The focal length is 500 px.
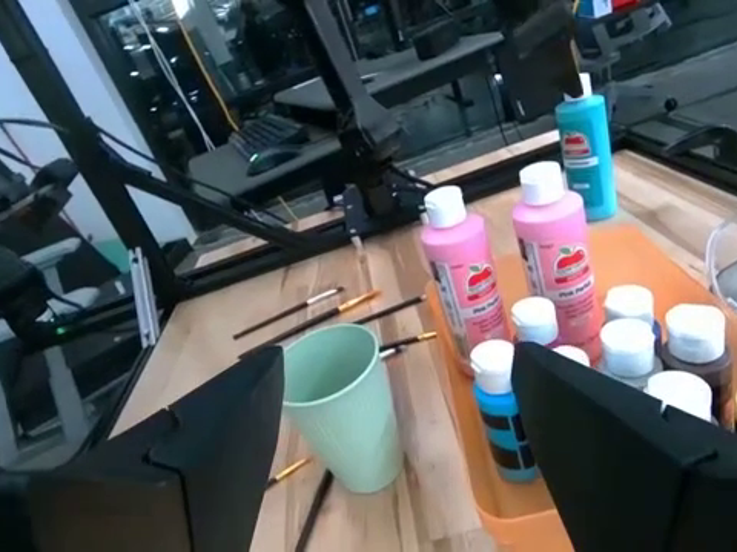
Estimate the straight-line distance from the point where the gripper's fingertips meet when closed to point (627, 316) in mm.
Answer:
234

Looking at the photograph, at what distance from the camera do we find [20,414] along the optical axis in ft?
4.179

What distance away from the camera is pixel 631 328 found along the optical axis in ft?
0.913

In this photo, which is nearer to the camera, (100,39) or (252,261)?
(252,261)

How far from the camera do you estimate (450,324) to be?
1.335 feet

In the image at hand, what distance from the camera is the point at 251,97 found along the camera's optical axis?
395.6 centimetres

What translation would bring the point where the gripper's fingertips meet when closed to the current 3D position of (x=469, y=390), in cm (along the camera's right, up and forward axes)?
(7.5, -7.7, 31.0)

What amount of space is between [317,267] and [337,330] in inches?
14.57

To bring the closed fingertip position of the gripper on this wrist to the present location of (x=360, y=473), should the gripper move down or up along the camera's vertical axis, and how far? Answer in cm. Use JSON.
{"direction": "down", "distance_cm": 12.0}

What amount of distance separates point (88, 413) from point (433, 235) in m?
1.266

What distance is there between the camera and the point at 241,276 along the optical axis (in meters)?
0.784

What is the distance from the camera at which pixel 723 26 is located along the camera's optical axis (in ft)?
11.895

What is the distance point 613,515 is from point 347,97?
2.164 feet

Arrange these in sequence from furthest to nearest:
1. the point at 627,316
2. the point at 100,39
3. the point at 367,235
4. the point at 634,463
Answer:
the point at 100,39 > the point at 367,235 > the point at 627,316 > the point at 634,463

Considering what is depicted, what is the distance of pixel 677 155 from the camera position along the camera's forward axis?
2.032 ft

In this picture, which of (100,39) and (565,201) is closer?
(565,201)

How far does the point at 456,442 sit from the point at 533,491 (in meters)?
0.070

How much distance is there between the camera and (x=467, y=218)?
1.215 ft

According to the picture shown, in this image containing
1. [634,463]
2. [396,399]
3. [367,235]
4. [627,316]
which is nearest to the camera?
[634,463]

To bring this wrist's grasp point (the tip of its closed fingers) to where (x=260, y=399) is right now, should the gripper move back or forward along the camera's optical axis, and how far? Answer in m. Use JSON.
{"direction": "back", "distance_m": 0.024}

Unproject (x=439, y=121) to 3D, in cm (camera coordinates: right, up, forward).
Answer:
(54.1, 117.4, 379.8)

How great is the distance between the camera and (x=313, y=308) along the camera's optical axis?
2.073 ft

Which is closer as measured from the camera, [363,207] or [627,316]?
[627,316]

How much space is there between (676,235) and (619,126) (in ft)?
1.020

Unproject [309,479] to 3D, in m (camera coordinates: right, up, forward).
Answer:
(-0.047, -0.162, 0.396)

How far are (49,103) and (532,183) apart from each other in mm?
629

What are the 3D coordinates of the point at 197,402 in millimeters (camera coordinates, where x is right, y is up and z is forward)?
(-26, -19, 75)
